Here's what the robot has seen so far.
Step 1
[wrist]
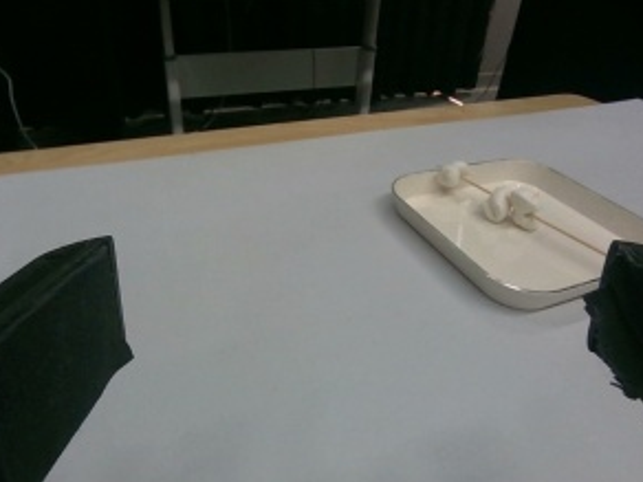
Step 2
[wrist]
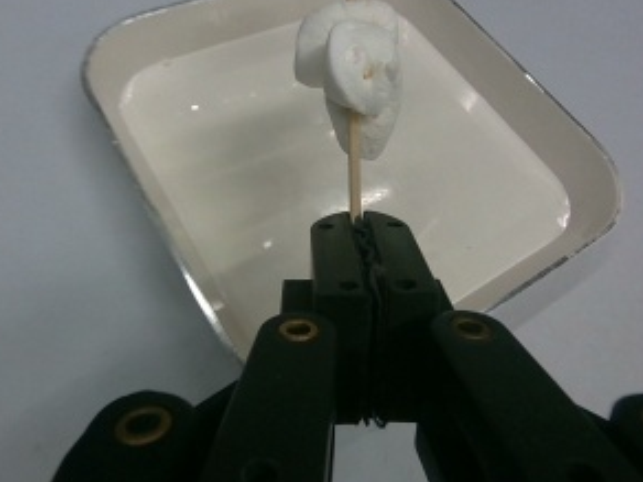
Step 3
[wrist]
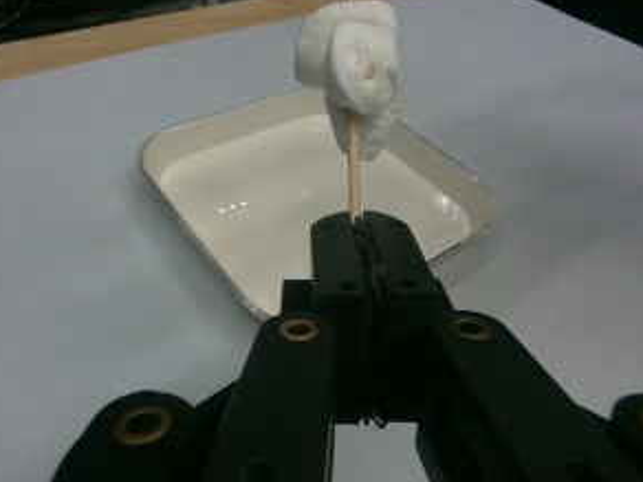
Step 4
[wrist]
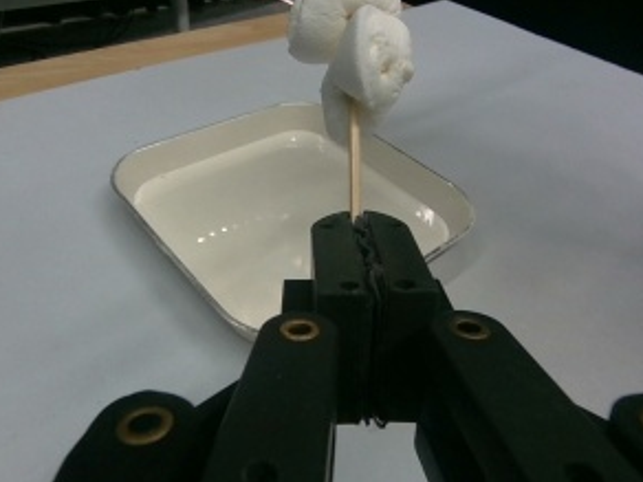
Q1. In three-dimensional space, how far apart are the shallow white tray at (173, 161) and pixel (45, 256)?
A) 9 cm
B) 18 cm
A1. A

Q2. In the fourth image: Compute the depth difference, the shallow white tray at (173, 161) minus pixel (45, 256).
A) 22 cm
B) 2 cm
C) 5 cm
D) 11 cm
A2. C

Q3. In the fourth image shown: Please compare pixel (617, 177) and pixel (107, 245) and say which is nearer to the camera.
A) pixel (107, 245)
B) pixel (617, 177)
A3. A

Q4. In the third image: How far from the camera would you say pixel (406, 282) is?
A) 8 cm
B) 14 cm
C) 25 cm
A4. A

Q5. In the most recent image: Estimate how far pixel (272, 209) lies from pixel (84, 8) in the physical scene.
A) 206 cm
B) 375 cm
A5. A

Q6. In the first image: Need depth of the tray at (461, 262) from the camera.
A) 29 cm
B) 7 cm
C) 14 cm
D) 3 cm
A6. A

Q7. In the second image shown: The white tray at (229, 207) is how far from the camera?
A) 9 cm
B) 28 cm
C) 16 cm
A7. C

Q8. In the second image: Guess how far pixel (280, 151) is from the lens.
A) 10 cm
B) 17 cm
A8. B

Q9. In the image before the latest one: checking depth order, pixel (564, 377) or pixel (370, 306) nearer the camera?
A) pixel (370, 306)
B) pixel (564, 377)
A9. A

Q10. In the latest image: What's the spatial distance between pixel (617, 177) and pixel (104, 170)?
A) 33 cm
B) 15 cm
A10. A

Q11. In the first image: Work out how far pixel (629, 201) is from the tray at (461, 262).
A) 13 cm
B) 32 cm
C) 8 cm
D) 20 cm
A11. D

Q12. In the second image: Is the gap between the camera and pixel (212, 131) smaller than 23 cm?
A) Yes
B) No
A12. A

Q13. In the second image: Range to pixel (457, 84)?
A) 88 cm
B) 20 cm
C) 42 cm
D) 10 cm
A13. B

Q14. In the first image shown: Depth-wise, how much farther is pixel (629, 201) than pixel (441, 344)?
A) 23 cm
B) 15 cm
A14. B

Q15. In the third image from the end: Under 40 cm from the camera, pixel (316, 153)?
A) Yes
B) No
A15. A

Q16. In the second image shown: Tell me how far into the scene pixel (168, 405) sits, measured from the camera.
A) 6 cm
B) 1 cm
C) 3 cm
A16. A

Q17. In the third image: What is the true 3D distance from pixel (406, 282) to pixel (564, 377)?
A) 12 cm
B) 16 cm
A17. B

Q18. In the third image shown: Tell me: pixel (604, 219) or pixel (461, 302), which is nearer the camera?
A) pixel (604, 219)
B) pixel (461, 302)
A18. B

